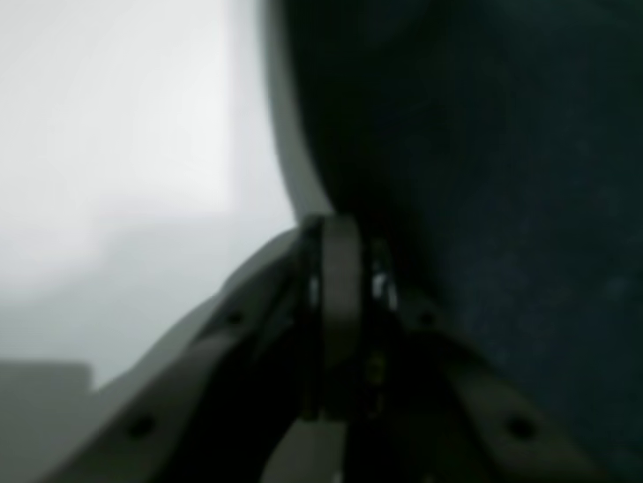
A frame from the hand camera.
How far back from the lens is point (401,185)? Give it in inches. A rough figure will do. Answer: 4 in
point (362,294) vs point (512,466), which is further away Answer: point (362,294)
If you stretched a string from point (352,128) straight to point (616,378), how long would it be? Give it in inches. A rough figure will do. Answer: 4 in
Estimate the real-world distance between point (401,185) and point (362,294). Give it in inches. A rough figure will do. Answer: 1 in
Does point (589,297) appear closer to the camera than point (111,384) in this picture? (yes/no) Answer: no
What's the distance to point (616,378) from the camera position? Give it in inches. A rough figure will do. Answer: 5 in
